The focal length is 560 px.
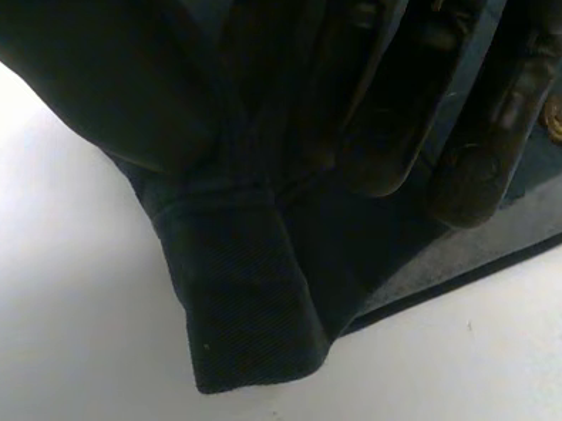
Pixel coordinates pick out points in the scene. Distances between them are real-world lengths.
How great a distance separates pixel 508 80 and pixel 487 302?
3.56 inches

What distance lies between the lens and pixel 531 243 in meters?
0.197

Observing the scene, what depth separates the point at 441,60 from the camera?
12.0 cm

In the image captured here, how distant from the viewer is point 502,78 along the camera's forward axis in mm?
114

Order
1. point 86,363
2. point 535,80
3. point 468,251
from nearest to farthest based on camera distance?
point 535,80 → point 86,363 → point 468,251

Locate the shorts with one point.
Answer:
(248, 303)

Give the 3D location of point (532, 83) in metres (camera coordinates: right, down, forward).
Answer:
(0.051, -0.026, 0.112)

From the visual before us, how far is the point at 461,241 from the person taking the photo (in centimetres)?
18.9

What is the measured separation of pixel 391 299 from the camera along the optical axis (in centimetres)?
17.1

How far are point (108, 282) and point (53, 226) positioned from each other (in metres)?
0.022

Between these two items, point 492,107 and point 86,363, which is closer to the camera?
point 492,107

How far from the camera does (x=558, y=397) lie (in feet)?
0.570

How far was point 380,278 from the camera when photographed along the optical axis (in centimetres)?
16.8

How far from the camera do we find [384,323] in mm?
166

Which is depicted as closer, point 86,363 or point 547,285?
point 86,363

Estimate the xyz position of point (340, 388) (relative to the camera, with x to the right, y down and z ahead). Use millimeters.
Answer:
(17, 50, 155)

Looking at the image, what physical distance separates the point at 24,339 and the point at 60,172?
4.7 centimetres

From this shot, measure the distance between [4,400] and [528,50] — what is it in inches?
5.61
